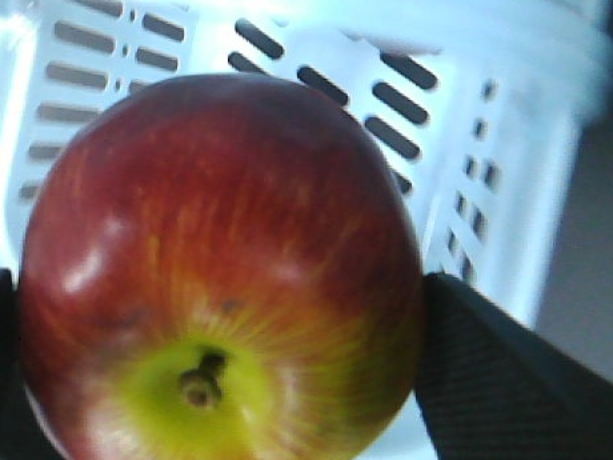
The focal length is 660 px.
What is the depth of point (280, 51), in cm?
37.3
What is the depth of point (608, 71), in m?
0.322
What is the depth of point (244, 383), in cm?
10.0
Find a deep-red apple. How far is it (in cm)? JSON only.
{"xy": [219, 291], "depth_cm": 9.3}
